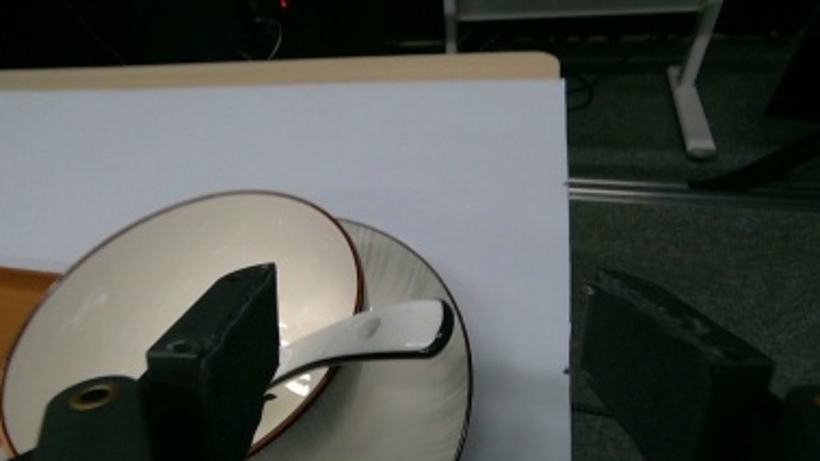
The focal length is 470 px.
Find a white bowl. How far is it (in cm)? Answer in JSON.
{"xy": [135, 284], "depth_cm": 18.4}
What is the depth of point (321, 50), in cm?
166.6
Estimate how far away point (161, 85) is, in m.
0.500
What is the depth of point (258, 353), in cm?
8.6
